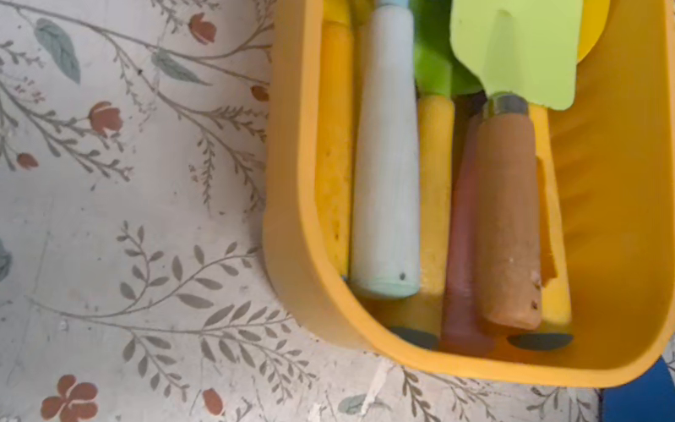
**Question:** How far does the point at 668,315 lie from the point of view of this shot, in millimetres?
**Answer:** 216

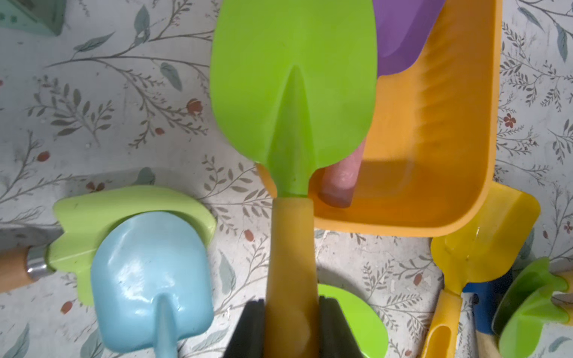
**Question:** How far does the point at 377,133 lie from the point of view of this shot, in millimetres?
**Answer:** 218

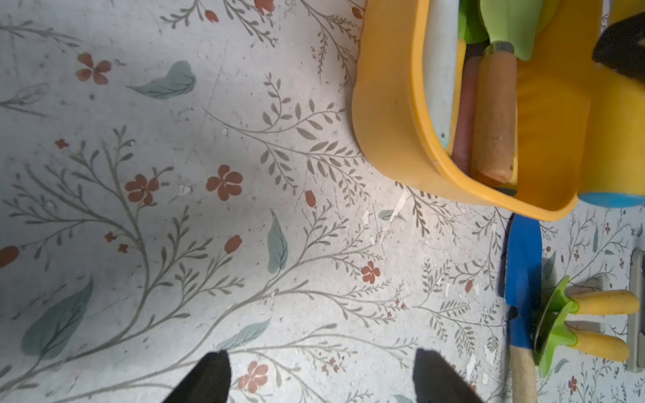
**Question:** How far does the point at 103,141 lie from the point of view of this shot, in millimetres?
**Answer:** 117

